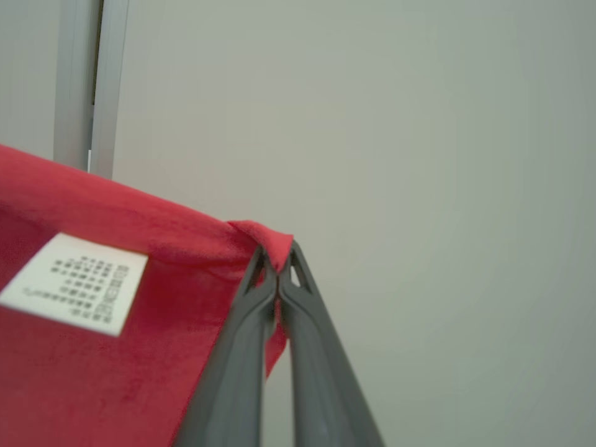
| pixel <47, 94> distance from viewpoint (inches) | 14.9 |
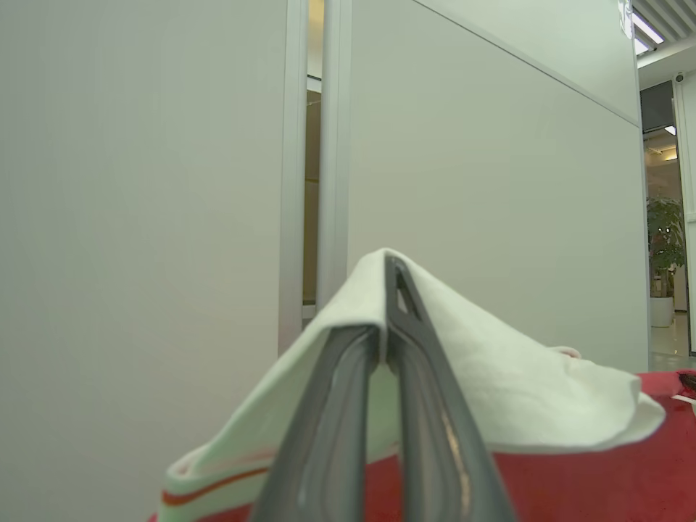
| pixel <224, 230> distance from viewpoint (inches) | 16.7 |
